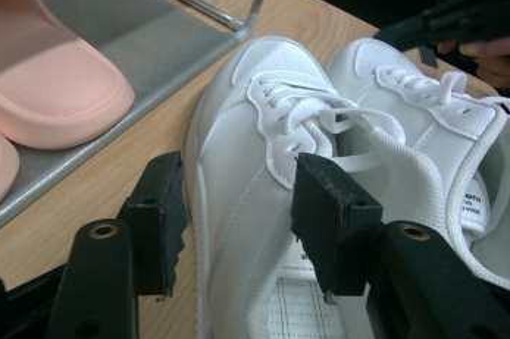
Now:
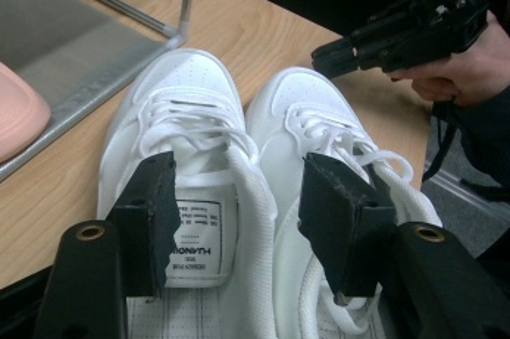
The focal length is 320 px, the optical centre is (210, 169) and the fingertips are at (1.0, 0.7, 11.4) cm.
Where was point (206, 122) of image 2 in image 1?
[328, 105]
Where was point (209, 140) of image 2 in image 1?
[336, 124]
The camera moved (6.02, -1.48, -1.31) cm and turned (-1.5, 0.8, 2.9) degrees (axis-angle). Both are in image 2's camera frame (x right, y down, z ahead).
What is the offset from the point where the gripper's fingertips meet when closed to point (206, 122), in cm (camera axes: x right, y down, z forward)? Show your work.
Match in image 1: (328, 105)
Lens distortion: small
With the camera's turn undone = (328, 105) rotated by (1.5, -0.8, -2.9) degrees = (320, 91)
Parallax in x = 320 − 206 = 114 px
Pixels from centre = 320 − 210 = 110 px
Depth = (focal length × move right − pixels from centre × move ahead) ÷ parallax = (320 × 6.02 − 110 × (-1.31)) ÷ 114 = (1926.4 − (-144.1)) ÷ 114 = 2070.5 ÷ 114 = 18.2 cm
Right of the camera = (x − centre x) × depth ÷ focal length = (206 − 210) × 18.2 ÷ 320 = -0.2 cm
Down from the camera = (y − centre y) × depth ÷ focal length = (122 − 169) × 18.2 ÷ 320 = -2.7 cm
Offset = (right, down, depth) − fingertips = (-0.2, -2.7, 18.2) − (1.0, 0.7, 11.4) = (-1.2, -3.4, 6.8) cm
Is that point where the fingertips would close? no
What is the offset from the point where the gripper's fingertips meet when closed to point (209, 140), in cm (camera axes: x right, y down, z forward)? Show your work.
Match in image 1: (336, 124)
Lens distortion: small
With the camera's turn undone = (336, 124) rotated by (1.5, -0.8, -2.9) degrees = (329, 109)
Parallax in x = 329 − 209 = 120 px
Pixels from centre = 329 − 210 = 119 px
Depth = (focal length × move right − pixels from centre × move ahead) ÷ parallax = (320 × 6.02 − 119 × (-1.31)) ÷ 120 = (1926.4 − (-155.89)) ÷ 120 = 2082.29 ÷ 120 = 17.4 cm
Right of the camera = (x − centre x) × depth ÷ focal length = (209 − 210) × 17.4 ÷ 320 = -0.1 cm
Down from the camera = (y − centre y) × depth ÷ focal length = (140 − 169) × 17.4 ÷ 320 = -1.6 cm
Offset = (right, down, depth) − fingertips = (-0.1, -1.6, 17.4) − (1.0, 0.7, 11.4) = (-1.1, -2.3, 6.0) cm
Is that point where the fingertips would close? no
